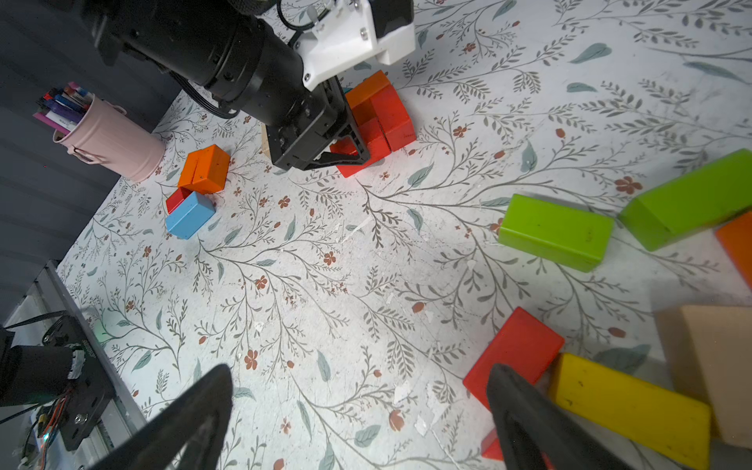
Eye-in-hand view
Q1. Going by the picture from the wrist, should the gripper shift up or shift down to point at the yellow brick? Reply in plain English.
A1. Go down to aim at the yellow brick.

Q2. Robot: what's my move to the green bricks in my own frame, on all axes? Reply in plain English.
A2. Go 5.1 inches to the right, 0.3 inches up and 3.9 inches forward.

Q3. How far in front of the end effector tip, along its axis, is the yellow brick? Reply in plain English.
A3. 0.9 inches forward.

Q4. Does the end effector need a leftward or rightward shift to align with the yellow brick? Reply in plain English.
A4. Right.

